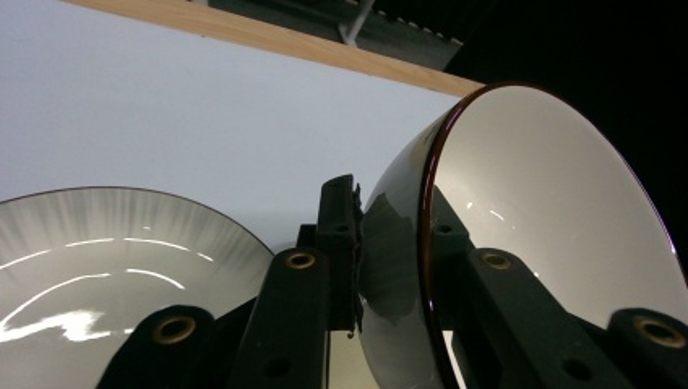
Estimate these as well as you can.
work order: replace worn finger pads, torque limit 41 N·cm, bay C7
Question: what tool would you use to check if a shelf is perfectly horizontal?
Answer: a spirit level

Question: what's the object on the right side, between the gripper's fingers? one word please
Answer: bowl

Question: The spot at x=55, y=313 is how far from the spot at x=599, y=258 in millimeters? Return JSON.
Answer: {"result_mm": 257}

Question: Quick one: depth of the spot at x=601, y=287 in millimeters? Return JSON.
Answer: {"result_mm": 164}

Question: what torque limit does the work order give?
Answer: 41 N·cm

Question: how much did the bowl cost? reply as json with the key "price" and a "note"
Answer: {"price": null, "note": "can't tell the price from a photo"}

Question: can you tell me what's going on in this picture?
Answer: a black gripper is holding a shiny bowl by its rim above a white table with a wooden edge, with a pale plate off to the left.

Question: dist the spot at x=474, y=295 to the plate at x=98, y=268 in millimeters? Return JSON.
Answer: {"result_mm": 188}

